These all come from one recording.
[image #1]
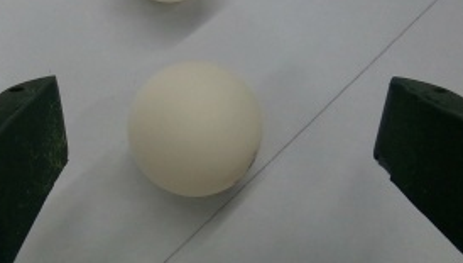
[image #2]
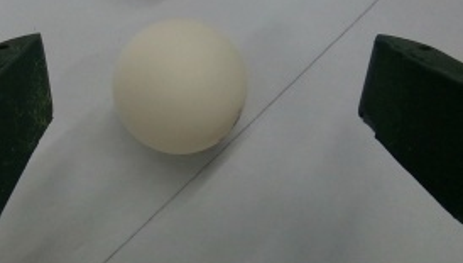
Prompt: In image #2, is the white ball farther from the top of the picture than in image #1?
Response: No

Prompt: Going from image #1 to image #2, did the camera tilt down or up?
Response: Down

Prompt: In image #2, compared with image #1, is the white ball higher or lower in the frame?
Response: Higher

